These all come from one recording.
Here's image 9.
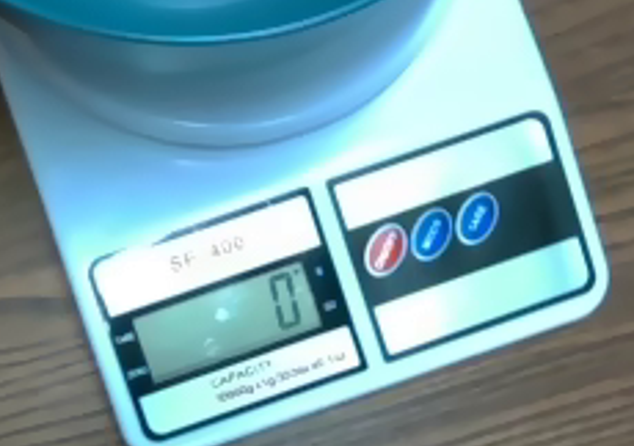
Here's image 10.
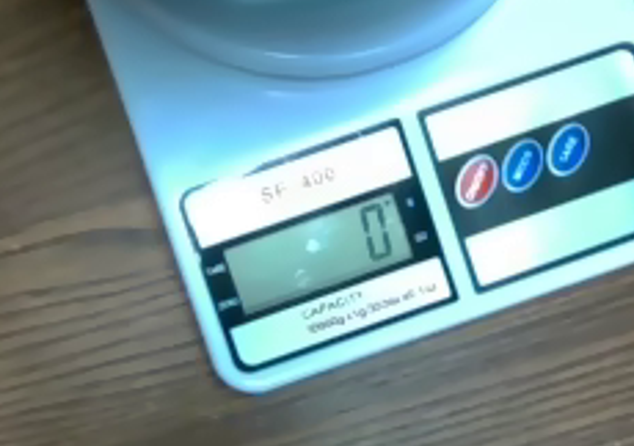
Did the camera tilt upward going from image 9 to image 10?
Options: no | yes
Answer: no
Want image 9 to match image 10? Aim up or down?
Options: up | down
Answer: down
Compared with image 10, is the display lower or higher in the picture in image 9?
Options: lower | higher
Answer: lower
